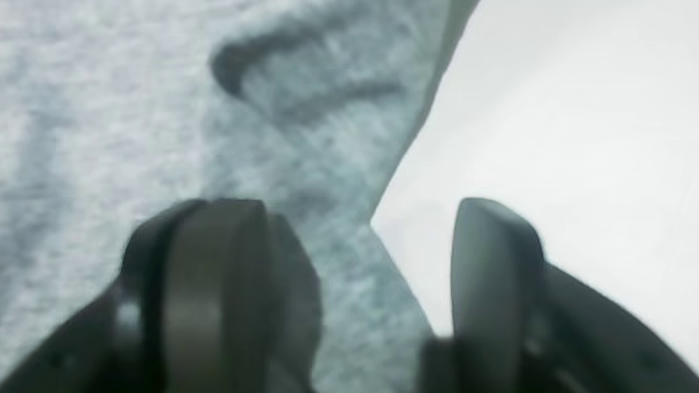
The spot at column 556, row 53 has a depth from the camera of 0.13 metres.
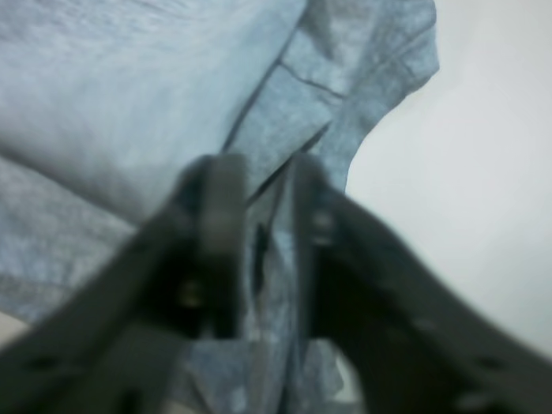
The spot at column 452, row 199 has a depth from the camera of 0.21 metres.
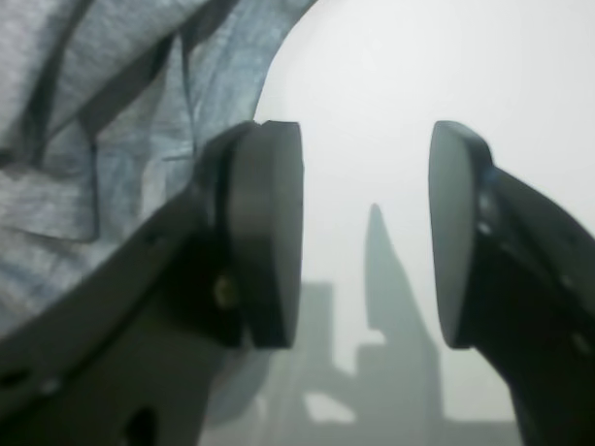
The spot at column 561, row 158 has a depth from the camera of 0.19 metres.
